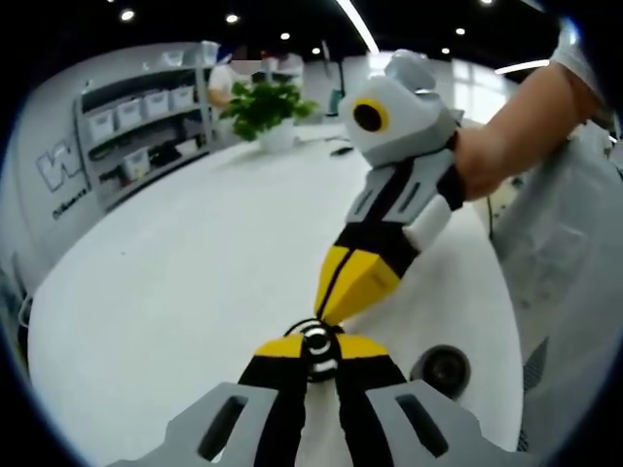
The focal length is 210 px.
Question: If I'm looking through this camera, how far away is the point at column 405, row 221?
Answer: 4.1 inches.

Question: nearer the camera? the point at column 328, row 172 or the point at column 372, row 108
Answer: The point at column 372, row 108.

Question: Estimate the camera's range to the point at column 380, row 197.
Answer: 5.7 inches.

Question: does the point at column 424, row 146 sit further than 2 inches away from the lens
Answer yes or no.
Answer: Yes.

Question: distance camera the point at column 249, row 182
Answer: 18.3 inches.

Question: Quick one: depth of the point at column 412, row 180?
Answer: 4.8 inches.

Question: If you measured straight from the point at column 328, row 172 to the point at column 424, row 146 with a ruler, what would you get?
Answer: 13.9 inches.

